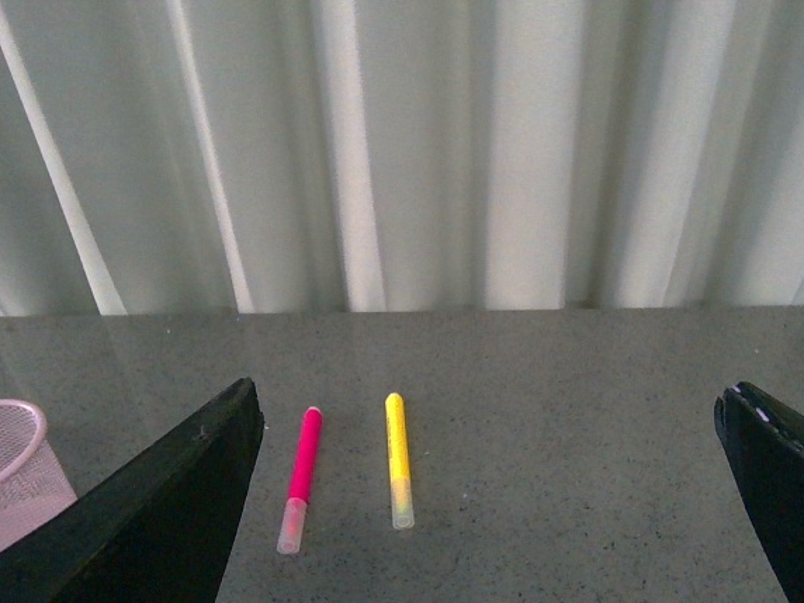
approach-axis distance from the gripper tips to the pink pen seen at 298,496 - 0.200 m
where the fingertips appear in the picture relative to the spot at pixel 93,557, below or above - Above
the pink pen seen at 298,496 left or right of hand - Left
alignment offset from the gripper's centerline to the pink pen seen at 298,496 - 0.111 m left; 0.284 m down
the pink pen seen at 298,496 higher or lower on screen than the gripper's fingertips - Lower
